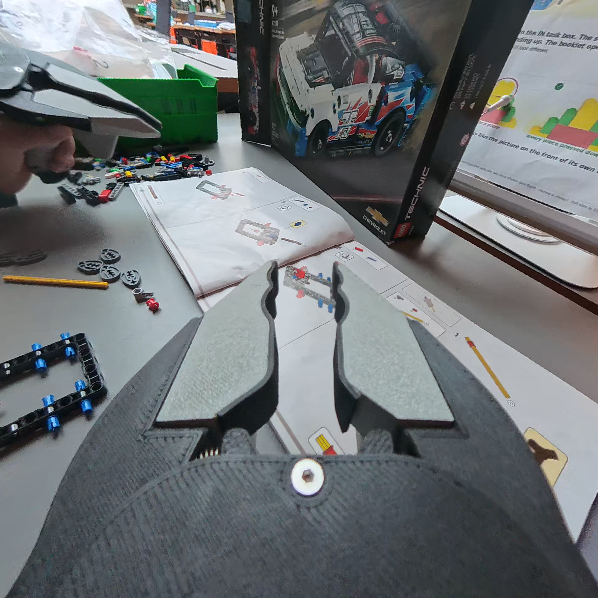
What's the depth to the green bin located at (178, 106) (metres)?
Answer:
Roughly 0.477 metres
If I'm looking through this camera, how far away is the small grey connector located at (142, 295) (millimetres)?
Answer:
Roughly 239 millimetres
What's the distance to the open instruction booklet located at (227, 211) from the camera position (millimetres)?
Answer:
Roughly 353 millimetres
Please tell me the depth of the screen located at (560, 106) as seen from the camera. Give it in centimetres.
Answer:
Roughly 25.9 centimetres
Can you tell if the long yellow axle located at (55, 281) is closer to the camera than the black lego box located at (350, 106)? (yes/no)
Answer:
Yes
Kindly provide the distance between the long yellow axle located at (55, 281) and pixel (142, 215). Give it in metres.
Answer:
Roughly 0.130 metres
